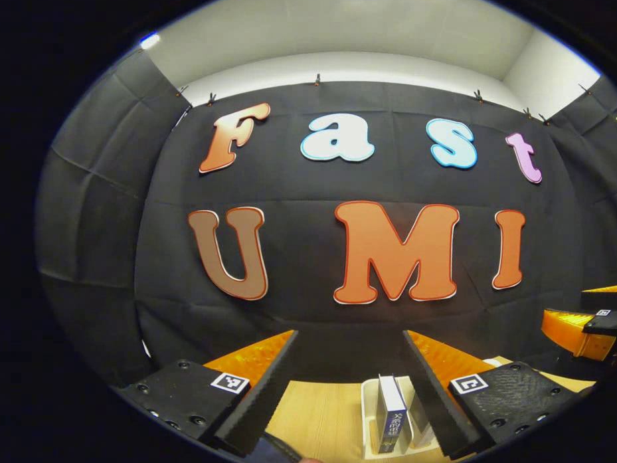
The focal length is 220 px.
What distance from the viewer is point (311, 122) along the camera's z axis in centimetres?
65.3

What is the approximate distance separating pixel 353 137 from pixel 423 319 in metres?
0.696

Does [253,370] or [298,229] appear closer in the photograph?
[253,370]

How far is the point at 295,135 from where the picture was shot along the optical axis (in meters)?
0.655

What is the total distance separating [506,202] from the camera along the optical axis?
1.591 ft

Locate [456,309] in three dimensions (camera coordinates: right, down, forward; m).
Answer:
(0.430, 0.274, 0.482)

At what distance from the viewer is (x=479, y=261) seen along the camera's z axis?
0.489m

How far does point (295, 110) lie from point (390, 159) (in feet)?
1.373

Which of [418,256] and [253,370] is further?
[418,256]

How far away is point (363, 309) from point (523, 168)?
2.876 ft

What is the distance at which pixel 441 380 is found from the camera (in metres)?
0.062

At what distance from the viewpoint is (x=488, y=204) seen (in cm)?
50.2

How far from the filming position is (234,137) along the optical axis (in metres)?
0.707

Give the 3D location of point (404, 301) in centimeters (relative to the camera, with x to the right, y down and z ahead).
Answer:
(27.9, 24.1, 55.9)

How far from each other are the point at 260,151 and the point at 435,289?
75.0cm

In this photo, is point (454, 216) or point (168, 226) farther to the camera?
point (168, 226)

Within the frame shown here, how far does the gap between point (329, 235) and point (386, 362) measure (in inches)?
20.89

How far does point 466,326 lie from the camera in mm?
463

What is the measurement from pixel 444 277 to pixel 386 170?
40.7cm

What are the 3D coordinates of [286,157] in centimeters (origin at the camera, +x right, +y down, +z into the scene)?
(-7.9, -26.9, 64.7)

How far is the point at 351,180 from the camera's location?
60.0cm
